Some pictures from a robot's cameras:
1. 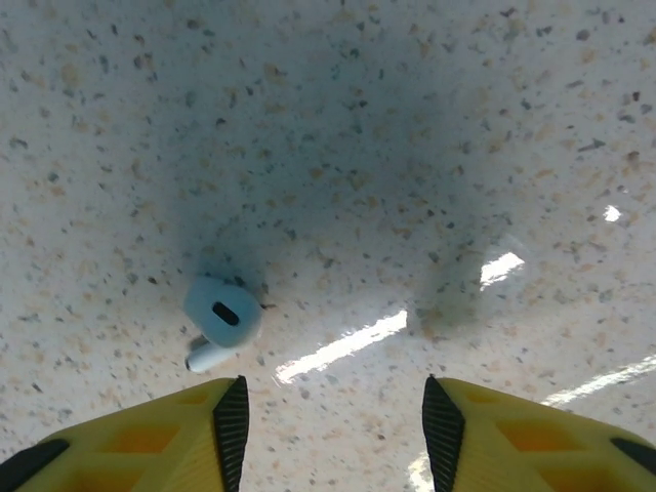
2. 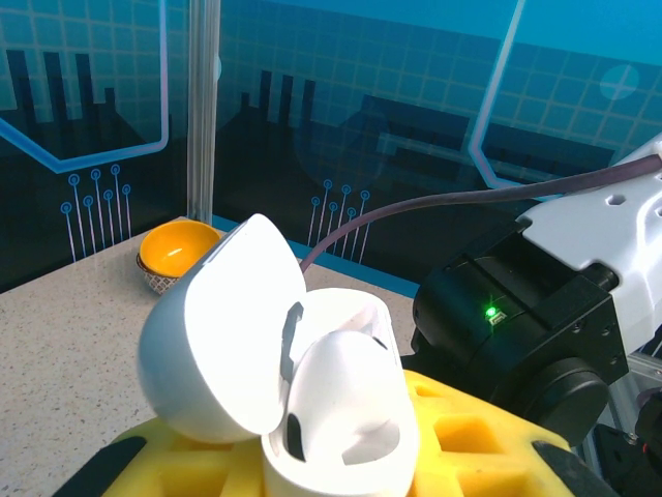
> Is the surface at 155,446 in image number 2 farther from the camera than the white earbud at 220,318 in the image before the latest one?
No.
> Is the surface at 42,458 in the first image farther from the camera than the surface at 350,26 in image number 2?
No.
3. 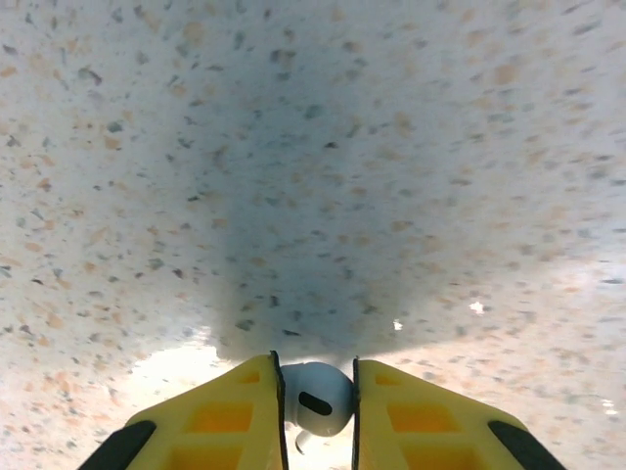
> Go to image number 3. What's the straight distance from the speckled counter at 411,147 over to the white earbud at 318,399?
59 mm.
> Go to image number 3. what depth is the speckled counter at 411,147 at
86 mm.
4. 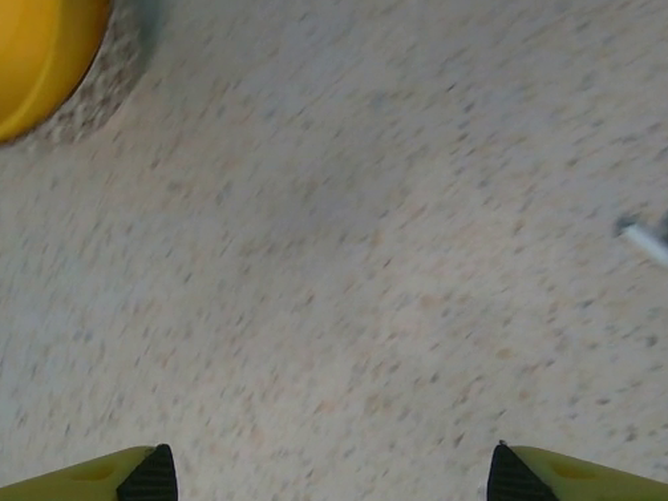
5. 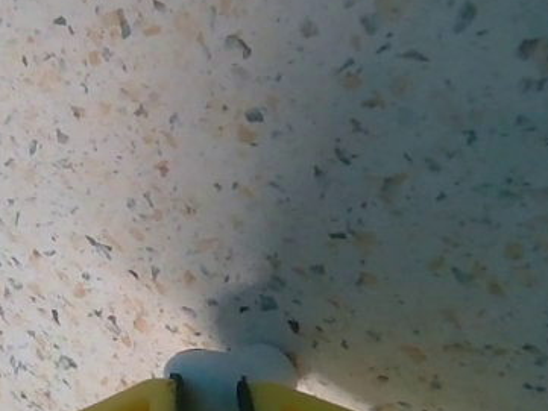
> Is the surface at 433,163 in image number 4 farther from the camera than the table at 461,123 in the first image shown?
Yes.
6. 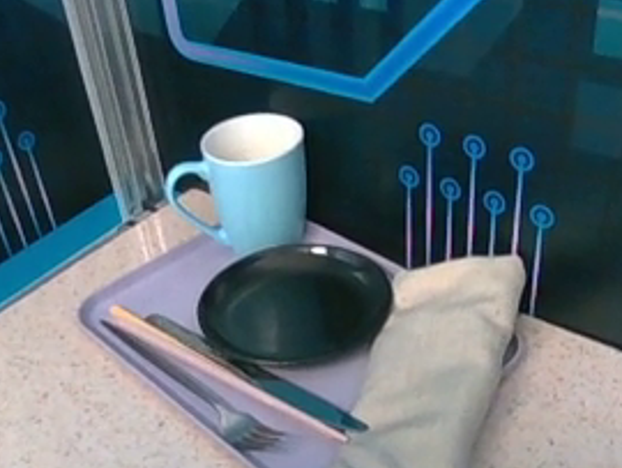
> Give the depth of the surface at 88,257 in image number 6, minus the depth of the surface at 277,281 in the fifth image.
728 mm.
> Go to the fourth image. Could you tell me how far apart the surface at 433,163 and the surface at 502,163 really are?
27 mm.
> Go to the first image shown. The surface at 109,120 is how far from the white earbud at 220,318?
54 mm.
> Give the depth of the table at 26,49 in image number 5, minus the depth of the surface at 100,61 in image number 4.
-92 mm.
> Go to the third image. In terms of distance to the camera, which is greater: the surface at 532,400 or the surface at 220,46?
The surface at 532,400.
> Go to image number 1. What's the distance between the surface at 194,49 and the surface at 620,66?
89 mm.
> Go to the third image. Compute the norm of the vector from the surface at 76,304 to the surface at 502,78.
112 mm.
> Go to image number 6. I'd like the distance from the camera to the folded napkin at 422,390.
599 mm.
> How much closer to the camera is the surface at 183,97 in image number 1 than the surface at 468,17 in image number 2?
475 mm.
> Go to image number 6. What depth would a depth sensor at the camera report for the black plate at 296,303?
714 mm.
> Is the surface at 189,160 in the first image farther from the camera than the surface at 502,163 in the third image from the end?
No.
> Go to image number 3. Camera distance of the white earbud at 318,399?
80 mm.
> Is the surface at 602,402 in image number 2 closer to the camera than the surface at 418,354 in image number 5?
No.
